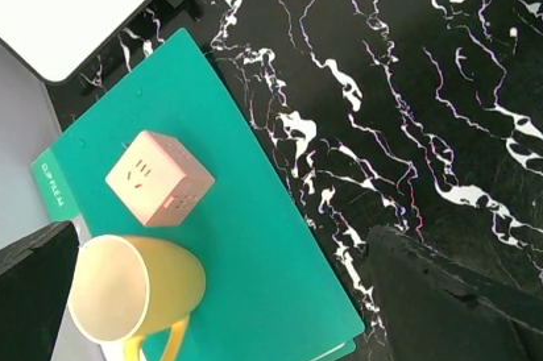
How distant is the green notebook seen at x=274, y=318 from the yellow mug seen at x=111, y=305? No need to be exact.
=> Roughly 133 millimeters
I need the width of the pink cube. No need to be exact.
=> Roughly 79 millimeters
